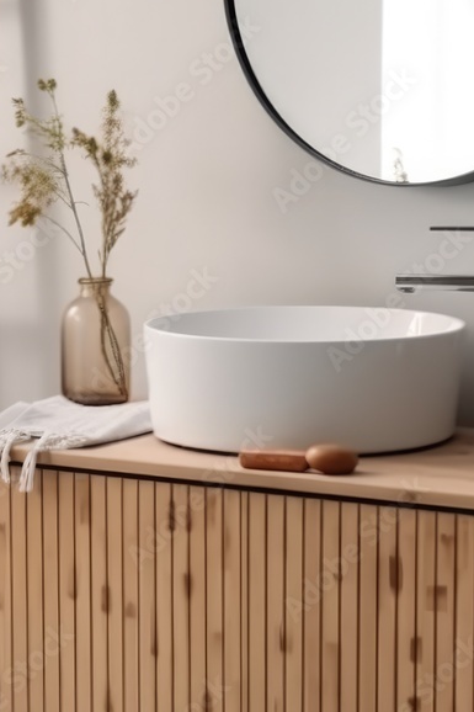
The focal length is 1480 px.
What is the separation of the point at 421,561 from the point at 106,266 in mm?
952

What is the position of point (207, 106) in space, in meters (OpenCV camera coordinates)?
(-0.05, -0.42, 2.48)

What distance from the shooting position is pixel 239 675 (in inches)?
78.6

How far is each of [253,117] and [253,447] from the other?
0.67 m

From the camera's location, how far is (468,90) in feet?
7.28

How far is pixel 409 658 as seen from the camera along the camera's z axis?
74.3 inches

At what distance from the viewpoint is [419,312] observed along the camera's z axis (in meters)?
2.27

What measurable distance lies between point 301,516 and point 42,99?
3.44 feet

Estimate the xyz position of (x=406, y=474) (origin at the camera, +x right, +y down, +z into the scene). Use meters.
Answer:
(0.22, 0.15, 1.93)

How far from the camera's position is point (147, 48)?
2517mm

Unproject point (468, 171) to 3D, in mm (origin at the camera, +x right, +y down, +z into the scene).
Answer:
(348, -277, 2222)

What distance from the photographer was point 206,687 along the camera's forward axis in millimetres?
2022

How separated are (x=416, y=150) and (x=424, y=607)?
75 cm

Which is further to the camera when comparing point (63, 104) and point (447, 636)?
point (63, 104)

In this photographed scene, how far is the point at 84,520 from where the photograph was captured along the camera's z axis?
208 cm

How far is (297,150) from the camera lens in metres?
2.41

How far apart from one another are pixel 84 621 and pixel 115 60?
99cm

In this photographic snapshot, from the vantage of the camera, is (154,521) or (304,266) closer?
(154,521)

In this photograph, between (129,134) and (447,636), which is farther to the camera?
(129,134)

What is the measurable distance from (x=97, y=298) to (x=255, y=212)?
0.30 m

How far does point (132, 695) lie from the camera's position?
2.08 meters
